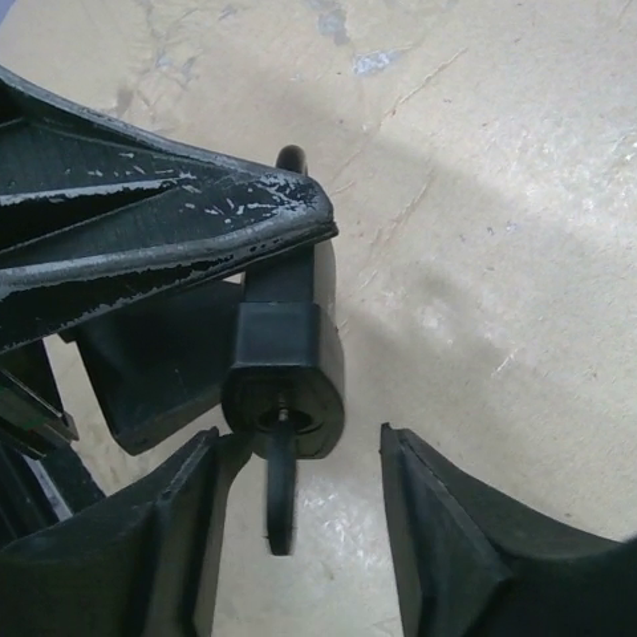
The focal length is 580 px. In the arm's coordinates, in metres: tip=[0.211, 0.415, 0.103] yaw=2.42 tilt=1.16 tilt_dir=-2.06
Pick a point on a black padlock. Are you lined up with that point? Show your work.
Black padlock: at (282, 390)
Spot straight below the gripper: (307, 428)
Error right in the image ≈ 0.007 m (measured in the arm's xy plane; from this camera angle, the point appears left of the landing spot)
Error up in the image ≈ 0.006 m
Image right, in the arm's axes = (cos(yaw), sin(yaw)) = (cos(2.42), sin(2.42)) = (-0.751, 0.661)
Image up, in the arm's axes = (-sin(yaw), cos(yaw)) = (-0.661, -0.751)
Move = error right × image right + error up × image up = 0.007 × (-0.751, 0.661) + 0.006 × (-0.661, -0.751) = (-0.009, 0.000) m
Target = tip + move = (0.211, 0.415) + (-0.009, 0.000) = (0.202, 0.415) m
Length of the move = √((-0.009)² + 0.000²) = 0.009 m
Lined up (within 0.02 m)? 0.009 < 0.02, so yes
